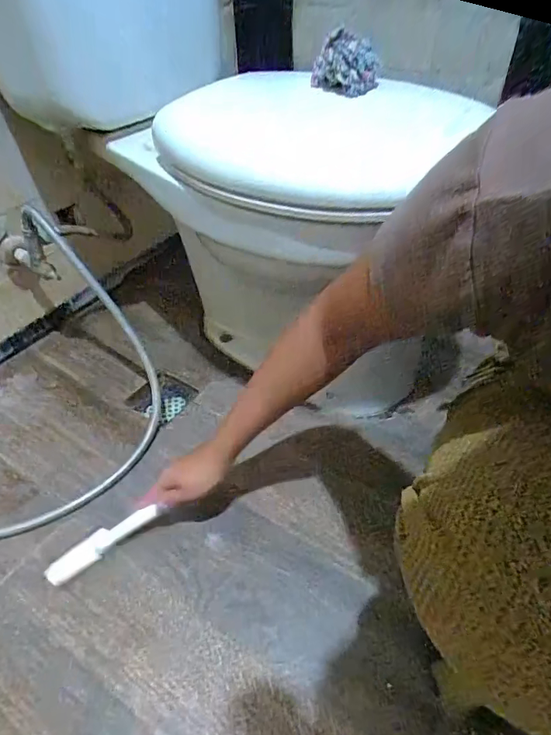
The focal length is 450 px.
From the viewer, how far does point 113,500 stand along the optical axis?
63.9 centimetres

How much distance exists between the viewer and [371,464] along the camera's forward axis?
0.687 meters

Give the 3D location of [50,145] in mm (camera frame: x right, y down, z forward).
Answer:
(-341, -336, 686)

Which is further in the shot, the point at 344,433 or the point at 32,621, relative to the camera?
the point at 344,433

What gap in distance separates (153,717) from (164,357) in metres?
0.525

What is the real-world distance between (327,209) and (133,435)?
18.86 inches

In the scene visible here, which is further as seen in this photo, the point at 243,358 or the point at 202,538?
the point at 243,358

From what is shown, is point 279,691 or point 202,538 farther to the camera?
point 202,538

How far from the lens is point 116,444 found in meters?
0.710

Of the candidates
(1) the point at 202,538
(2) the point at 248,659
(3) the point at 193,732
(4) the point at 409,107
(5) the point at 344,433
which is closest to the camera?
(3) the point at 193,732

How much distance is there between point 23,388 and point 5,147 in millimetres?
387

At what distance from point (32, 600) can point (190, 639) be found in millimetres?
199

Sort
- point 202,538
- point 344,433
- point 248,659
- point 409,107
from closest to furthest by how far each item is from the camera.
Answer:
point 248,659 < point 202,538 < point 344,433 < point 409,107

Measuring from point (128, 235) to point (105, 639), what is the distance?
688 mm

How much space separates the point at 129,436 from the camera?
0.724 meters

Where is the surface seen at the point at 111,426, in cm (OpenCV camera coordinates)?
(-26.6, 9.5, 73.4)

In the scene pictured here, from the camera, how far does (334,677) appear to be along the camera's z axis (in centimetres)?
47.6

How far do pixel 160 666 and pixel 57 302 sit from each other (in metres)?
0.654

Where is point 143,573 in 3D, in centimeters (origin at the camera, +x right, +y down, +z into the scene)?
(-16.4, 25.5, 56.0)

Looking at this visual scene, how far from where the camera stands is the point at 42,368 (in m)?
0.825

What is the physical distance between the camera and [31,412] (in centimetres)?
75.5

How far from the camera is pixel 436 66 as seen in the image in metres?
0.856

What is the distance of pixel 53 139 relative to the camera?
673 millimetres
